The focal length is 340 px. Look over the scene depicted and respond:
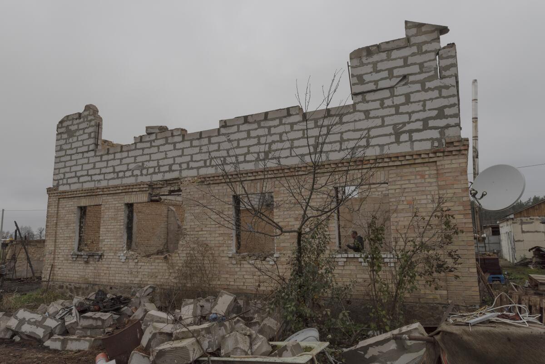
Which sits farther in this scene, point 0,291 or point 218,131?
point 0,291

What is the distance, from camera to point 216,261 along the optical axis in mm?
7637

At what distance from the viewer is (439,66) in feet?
20.3

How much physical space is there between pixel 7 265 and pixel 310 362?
16.6 meters

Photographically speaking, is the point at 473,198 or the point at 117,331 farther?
the point at 473,198

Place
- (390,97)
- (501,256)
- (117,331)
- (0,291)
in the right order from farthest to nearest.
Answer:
(501,256), (0,291), (390,97), (117,331)

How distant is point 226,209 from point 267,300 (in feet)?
7.89

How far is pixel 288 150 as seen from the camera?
727cm

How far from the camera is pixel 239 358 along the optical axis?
148 inches

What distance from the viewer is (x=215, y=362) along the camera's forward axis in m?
3.88

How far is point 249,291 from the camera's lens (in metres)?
7.21

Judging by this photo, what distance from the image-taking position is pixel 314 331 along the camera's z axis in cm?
440

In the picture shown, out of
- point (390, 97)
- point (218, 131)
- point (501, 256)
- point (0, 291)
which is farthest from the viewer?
point (501, 256)

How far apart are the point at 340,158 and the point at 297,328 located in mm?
3352

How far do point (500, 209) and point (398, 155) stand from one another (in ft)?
8.62

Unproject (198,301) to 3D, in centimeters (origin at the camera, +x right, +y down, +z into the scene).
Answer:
(-146, 234, 672)

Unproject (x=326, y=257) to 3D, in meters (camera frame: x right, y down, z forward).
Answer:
(0.89, 1.25, 5.62)

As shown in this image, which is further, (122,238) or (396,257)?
(122,238)

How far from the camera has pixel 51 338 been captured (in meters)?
6.06

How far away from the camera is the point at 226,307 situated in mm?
6203

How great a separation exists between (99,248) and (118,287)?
143 centimetres

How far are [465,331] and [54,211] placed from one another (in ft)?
36.0

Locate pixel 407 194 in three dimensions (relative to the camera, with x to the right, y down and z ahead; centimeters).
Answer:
(243, 23, 614)
